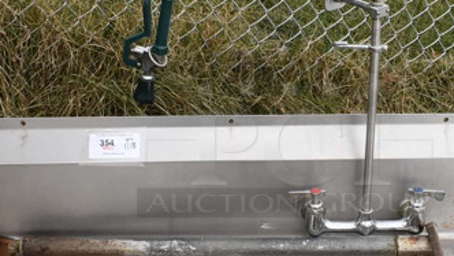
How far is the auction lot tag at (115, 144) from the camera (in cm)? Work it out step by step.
Edges: (88, 146), (141, 146)
Real span ≈ 13.0 cm
Apparent span = 141 − 88 = 53 px
Focal length ≈ 860 px
Depth = focal length × real span / apparent span = 860 × 13.0 / 53 = 210.9 cm
